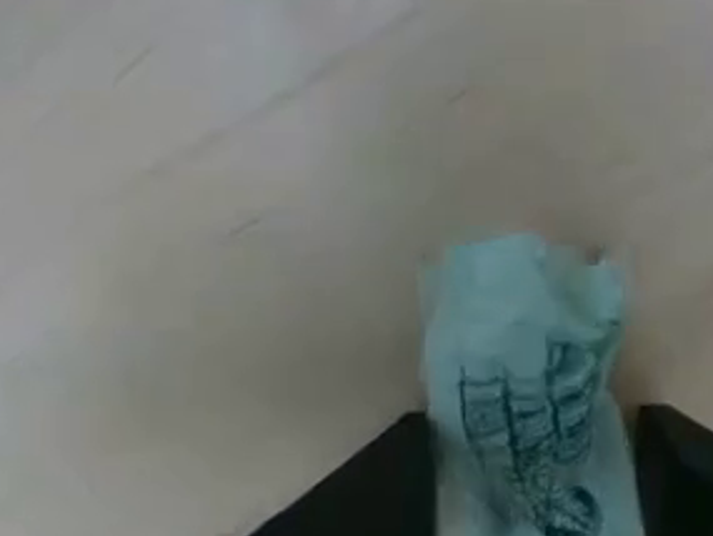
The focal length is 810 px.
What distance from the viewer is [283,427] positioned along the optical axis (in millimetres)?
106

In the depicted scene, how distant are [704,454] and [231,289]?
0.059m

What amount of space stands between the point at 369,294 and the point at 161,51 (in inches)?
1.46

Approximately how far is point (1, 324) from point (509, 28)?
0.073 m

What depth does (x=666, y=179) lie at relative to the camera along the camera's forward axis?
0.304 feet

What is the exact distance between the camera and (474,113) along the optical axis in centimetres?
9.5

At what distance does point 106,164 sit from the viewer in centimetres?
10.2

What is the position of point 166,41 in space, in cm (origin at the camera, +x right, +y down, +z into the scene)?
(-2.1, -2.6, 9.8)

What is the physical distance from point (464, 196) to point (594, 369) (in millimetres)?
27

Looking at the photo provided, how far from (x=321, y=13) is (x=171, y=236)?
3.2 cm

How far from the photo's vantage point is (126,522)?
11.2 cm

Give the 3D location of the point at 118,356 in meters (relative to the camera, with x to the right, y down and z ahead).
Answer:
(-0.029, 0.011, 0.107)

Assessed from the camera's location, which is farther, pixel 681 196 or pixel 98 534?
pixel 98 534

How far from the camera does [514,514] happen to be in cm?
10.2

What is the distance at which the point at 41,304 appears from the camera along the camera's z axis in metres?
0.107

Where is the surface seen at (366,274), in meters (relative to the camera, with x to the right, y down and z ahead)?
(0.002, 0.001, 0.100)

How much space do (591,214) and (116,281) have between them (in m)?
0.059

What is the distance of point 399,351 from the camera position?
0.102 metres

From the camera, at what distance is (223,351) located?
0.105m
